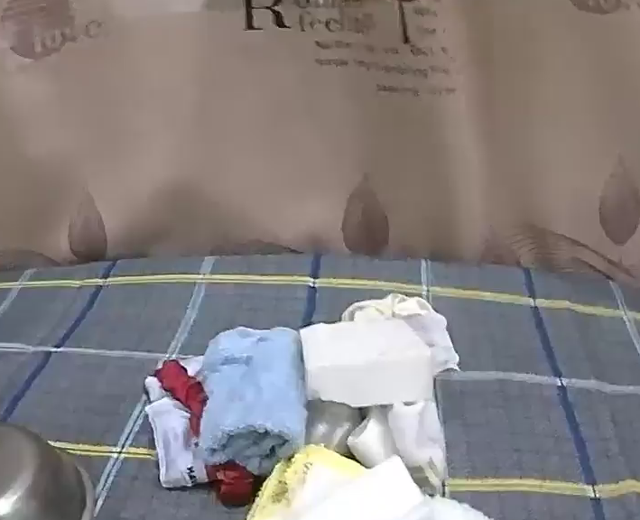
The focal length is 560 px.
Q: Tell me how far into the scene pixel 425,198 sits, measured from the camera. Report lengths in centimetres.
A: approximately 51.3 cm
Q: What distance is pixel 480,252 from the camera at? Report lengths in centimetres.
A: approximately 53.8 cm
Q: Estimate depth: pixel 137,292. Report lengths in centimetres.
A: approximately 50.4 cm
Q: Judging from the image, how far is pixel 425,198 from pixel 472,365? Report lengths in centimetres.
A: approximately 16.8 cm
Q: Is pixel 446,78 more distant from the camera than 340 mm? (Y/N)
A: Y
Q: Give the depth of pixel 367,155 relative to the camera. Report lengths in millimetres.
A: approximately 502 mm
